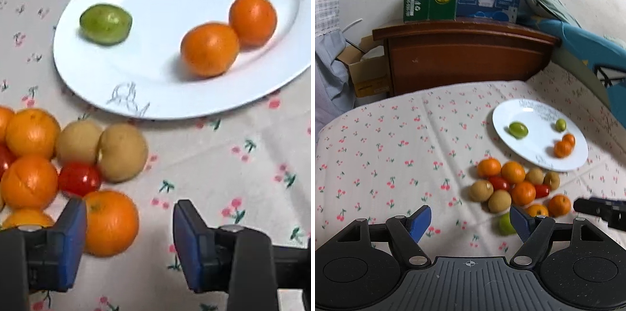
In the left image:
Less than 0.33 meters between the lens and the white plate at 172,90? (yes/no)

yes

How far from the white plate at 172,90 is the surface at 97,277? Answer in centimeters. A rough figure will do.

11 centimeters

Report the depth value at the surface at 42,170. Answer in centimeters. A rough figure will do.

22 centimeters

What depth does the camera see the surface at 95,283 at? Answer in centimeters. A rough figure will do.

20 centimeters

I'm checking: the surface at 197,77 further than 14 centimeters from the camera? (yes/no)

yes

